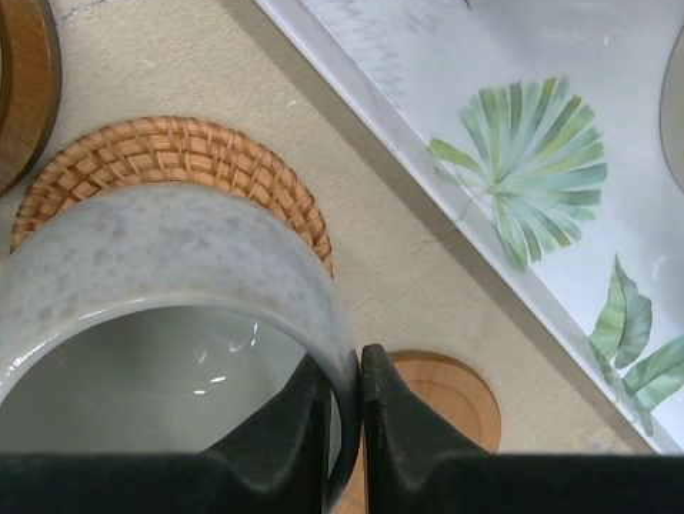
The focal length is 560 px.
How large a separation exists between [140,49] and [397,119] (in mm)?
82

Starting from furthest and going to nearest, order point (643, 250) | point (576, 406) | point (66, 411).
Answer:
1. point (576, 406)
2. point (643, 250)
3. point (66, 411)

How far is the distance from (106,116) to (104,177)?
1.9 centimetres

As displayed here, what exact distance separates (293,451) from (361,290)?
13.8cm

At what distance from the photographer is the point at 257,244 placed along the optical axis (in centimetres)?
12.5

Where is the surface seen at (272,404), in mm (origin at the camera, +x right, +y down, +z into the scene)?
(-13, 27, 101)

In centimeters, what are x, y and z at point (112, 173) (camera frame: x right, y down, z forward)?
(-7.3, -2.6, 18.0)

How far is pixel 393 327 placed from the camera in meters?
0.223

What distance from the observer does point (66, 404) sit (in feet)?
0.516

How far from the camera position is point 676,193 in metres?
0.219

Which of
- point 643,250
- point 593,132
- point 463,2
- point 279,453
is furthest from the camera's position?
point 643,250

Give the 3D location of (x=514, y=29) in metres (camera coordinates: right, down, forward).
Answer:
(0.057, -0.074, 0.187)

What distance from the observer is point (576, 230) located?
0.714 ft

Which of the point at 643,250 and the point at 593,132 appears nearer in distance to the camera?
the point at 593,132

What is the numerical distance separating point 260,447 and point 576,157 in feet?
0.565

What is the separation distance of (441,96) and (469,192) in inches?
1.39

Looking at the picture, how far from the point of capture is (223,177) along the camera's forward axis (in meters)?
0.187

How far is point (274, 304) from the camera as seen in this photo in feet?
0.374

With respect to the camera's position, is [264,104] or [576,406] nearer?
[264,104]

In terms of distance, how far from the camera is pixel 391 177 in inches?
7.97

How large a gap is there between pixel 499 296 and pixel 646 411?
0.103m

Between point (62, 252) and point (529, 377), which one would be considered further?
point (529, 377)

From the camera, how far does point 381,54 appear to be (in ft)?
0.601
